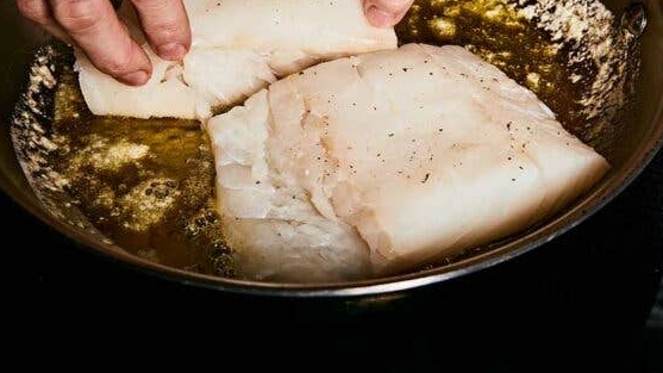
Question: What is the distance between the spot at pixel column 123, row 136 and the white fish fillet at column 387, row 165, measured point to point? A rough figure will do.
Answer: 0.13 metres

Question: Report the depth value at the white fish fillet at column 387, row 165. A rough figure will do.
Answer: 0.67 metres

Question: camera to the spot at pixel column 123, row 136 distance pls
A rough figure will do.
Answer: 0.73 metres

Question: Estimate the real-world distance between the spot at pixel column 52, row 318 and the spot at pixel column 316, row 129. A rough figure will do.
Answer: 0.13 metres

Question: So how far away from us is the spot at pixel column 52, row 318 in this picture? A rough figure will do.
Answer: 0.66 metres

Question: I'm checking: the spot at pixel column 31, row 372 further than 1.5 metres from the camera? Answer yes or no.
Answer: no

Question: What's the depth to the spot at pixel column 316, row 129? A rough figure will do.
Answer: 0.69 metres

